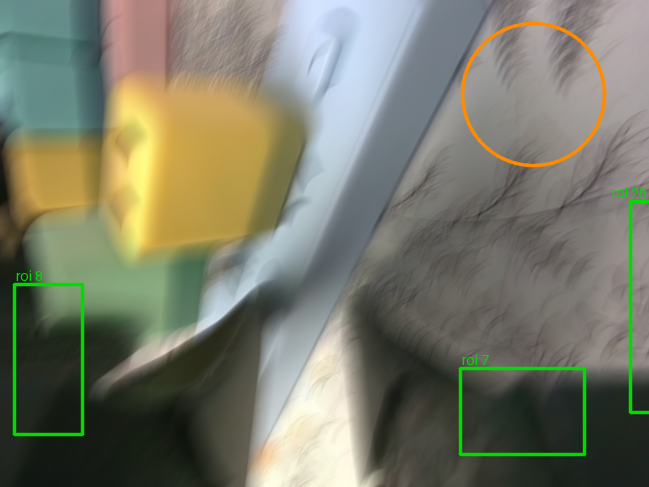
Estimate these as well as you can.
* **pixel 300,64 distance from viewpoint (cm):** 11.8
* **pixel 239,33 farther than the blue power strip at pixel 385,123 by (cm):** 7.5
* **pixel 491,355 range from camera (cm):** 12.3
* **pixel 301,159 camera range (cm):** 12.3
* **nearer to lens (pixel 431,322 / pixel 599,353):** pixel 599,353
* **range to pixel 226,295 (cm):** 16.7
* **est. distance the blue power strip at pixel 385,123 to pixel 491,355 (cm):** 7.0
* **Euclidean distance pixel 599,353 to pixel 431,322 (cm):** 4.6
